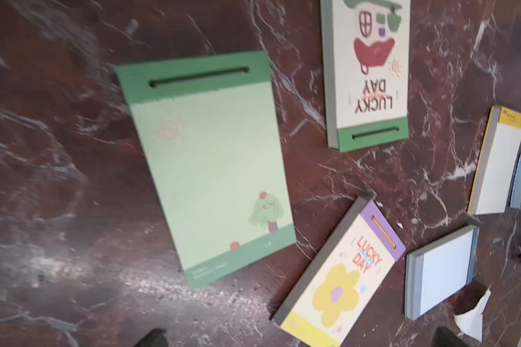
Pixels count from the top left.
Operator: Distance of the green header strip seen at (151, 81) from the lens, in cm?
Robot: 15.2 cm.
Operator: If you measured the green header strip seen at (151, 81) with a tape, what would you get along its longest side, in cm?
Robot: 9.0 cm.
